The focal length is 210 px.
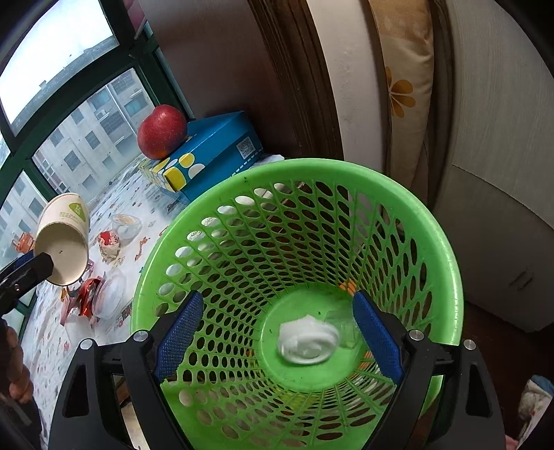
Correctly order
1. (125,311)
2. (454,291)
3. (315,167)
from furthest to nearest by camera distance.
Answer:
(125,311) > (315,167) > (454,291)

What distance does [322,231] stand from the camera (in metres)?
0.266

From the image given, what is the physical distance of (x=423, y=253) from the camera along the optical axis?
0.429 feet

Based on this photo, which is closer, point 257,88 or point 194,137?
point 257,88

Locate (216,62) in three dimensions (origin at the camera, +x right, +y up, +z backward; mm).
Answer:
(-92, 266, -237)

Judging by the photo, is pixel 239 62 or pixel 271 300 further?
pixel 271 300

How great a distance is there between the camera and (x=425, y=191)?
2.038ft

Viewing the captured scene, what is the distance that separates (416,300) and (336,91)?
0.348 meters

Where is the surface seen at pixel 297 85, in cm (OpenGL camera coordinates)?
(2.7, 19.3, -22.2)

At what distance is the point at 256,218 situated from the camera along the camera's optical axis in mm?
260

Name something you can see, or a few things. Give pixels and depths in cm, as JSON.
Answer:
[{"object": "green basket", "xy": [447, 256], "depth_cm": 10.9}]

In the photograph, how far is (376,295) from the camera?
0.245 meters

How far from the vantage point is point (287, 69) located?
0.203 m

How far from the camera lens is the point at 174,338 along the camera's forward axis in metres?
0.077

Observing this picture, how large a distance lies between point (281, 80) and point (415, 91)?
13.18 inches

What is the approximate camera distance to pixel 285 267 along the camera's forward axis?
335 mm

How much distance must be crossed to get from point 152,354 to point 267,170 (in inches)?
7.92

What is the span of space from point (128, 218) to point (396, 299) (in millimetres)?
457
